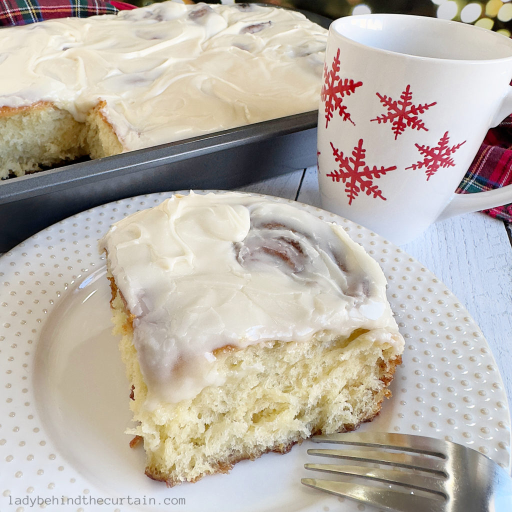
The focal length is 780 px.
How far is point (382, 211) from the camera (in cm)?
28.9
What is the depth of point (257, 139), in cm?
29.9
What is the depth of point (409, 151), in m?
0.267
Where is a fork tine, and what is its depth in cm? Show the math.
Pixel: (384, 459)
Opposite edges: (307, 450), (444, 467)
Span in the image = √((444 − 307)² + (467 − 450)²) = 138 px
Actual span ≈ 3.7 cm
Depth = focal length × actual span / span in the image = 780 × 3.7 / 138 = 20.9 cm
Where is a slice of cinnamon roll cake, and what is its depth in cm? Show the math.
Pixel: (243, 329)
Opposite edges: (110, 284), (391, 378)
Span in the image = √((391 − 110)² + (378 − 284)²) = 296 px
Actual span ≈ 8.4 cm
Depth = focal length × actual span / span in the image = 780 × 8.4 / 296 = 22.1 cm
